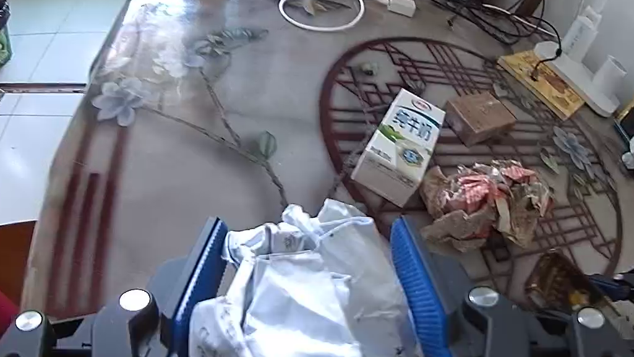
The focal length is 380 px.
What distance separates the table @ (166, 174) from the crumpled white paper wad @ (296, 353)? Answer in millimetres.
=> roughly 245 millimeters
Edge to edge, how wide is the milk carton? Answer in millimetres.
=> roughly 55 millimeters
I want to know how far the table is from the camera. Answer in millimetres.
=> roughly 291 millimeters
